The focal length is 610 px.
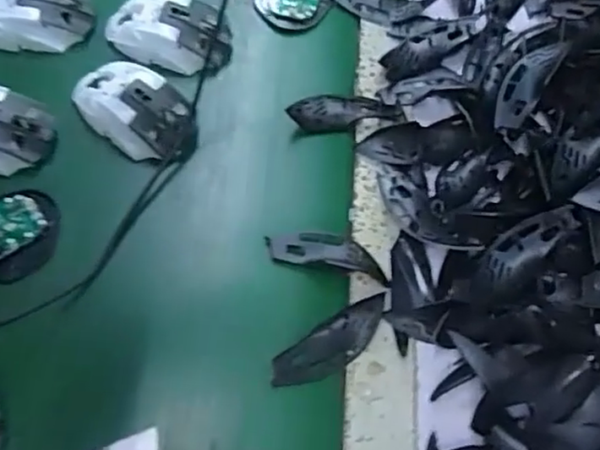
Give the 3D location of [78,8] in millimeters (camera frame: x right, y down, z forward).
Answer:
(-204, -199, 561)

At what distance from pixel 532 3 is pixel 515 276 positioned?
30.5 centimetres

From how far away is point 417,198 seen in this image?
1.608ft

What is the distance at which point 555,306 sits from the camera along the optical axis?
1.409ft

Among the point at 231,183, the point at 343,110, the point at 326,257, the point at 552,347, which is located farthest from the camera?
the point at 231,183

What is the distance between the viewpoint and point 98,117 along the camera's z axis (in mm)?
514

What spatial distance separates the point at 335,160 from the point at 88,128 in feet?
0.73

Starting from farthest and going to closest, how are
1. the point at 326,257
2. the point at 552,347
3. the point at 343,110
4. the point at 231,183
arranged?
the point at 231,183 → the point at 343,110 → the point at 326,257 → the point at 552,347

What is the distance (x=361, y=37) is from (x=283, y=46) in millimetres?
76

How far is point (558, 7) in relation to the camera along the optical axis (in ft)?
1.81

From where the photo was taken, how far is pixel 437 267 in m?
0.48

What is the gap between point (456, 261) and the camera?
18.84 inches

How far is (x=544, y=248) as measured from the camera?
0.44m

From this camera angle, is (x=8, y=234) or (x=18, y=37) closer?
(x=8, y=234)

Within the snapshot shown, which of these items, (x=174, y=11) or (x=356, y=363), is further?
(x=174, y=11)

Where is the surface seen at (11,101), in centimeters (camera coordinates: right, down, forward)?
(-23.7, -10.2, 50.1)

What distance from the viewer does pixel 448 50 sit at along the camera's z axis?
1.826 ft

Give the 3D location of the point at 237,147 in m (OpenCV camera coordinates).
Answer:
(-0.059, -0.074, 0.580)

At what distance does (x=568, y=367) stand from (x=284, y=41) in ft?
1.23

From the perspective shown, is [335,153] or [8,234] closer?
[8,234]

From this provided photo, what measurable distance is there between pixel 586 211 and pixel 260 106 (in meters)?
0.29

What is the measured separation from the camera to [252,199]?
1.957 ft

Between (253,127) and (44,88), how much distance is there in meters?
0.20
